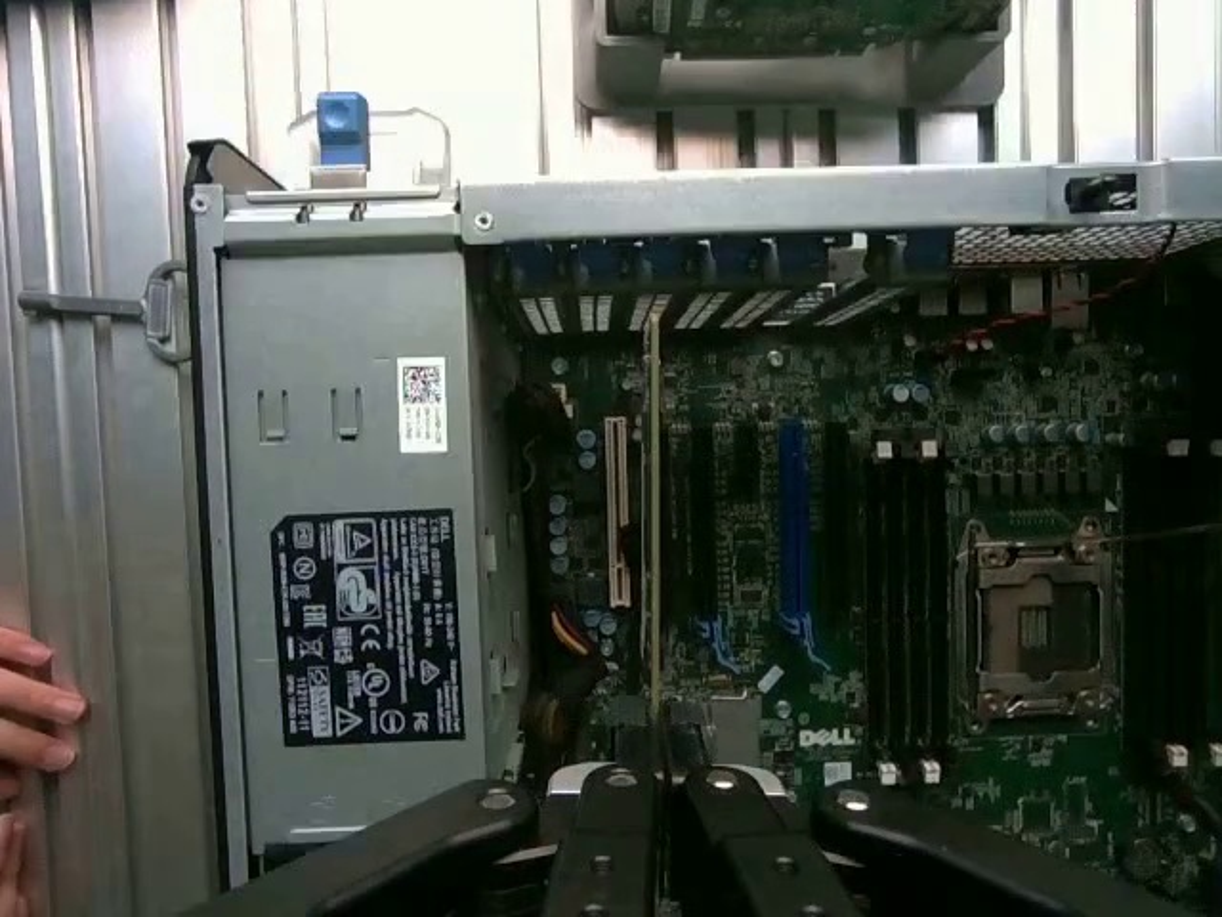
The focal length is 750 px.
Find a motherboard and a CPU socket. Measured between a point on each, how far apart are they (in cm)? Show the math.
Motherboard: pixel (940, 545), depth ≈ 35.3 cm
CPU socket: pixel (1033, 600), depth ≈ 35.4 cm
Gap across the image ≈ 5.3 cm
Depth gap = 35.4 - 35.3 = 0.1 cm
Distance = √(gap across the image² + depth gap²) = √(5.3² + 0.1²) = 5.3 cm
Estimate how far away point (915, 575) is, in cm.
35.4
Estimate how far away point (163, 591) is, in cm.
36.8
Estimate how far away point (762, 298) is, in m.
0.27
